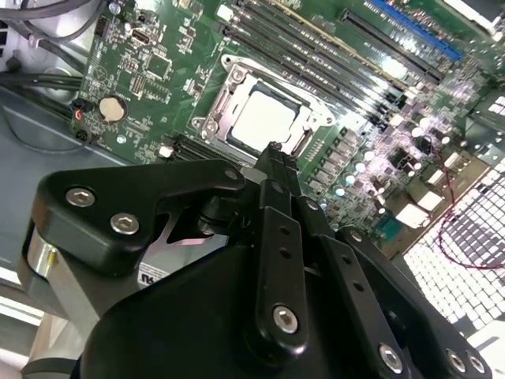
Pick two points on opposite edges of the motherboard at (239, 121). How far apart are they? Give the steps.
Actual span ≈ 33.1 cm
Endpoints: (72, 121), (468, 121)
Span in pixels = 468 - 72 = 396 px
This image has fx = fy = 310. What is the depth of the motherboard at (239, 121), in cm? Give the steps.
Depth = focal length · actual span / span in pixels = 310 · 33.1 / 396 = 25.9 cm
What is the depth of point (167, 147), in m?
0.257
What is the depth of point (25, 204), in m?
0.192
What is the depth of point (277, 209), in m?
0.105
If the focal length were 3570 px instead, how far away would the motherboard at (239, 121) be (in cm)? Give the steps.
Depth = focal length · actual span / span in pixels = 3570 · 33.1 / 396 = 298.4 cm
